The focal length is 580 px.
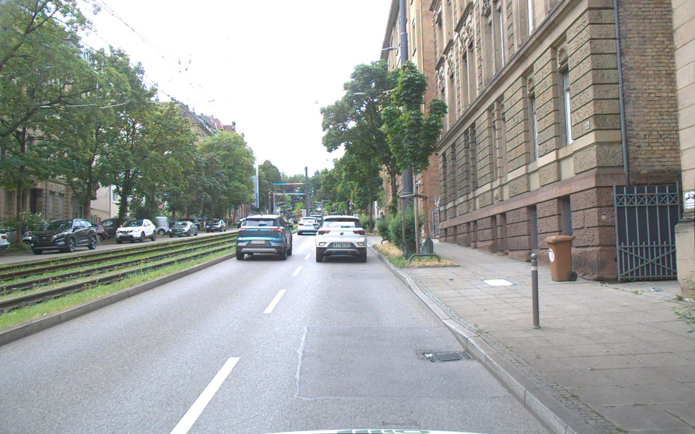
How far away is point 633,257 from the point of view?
11.8m

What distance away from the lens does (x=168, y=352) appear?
21.7 feet

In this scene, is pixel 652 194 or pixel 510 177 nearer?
pixel 652 194

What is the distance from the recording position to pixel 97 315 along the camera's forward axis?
9.07 metres

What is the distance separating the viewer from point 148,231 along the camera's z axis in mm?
42542

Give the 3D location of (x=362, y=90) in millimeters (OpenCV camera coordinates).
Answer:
(420, -5096, 25478)

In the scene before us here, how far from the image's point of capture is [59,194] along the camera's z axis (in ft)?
160

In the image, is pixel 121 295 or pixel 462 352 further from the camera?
pixel 121 295

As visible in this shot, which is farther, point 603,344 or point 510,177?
point 510,177

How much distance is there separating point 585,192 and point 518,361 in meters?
7.86

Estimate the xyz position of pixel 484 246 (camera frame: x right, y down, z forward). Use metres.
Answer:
(4.78, 1.16, 21.31)

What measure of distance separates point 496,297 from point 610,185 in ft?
11.9

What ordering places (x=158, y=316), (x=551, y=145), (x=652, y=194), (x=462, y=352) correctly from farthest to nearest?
1. (x=551, y=145)
2. (x=652, y=194)
3. (x=158, y=316)
4. (x=462, y=352)

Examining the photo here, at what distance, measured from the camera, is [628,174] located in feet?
39.3

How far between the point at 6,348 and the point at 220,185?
2736 inches

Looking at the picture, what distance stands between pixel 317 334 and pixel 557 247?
263 inches

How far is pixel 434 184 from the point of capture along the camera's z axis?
3515cm

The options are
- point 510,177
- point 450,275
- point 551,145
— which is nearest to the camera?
point 450,275

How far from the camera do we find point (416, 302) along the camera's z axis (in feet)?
34.9

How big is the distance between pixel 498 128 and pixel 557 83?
5042 mm

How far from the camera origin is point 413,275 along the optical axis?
46.3 ft

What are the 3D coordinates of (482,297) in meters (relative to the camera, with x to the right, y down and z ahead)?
(2.35, 1.45, 10.63)

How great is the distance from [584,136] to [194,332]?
9.27 meters
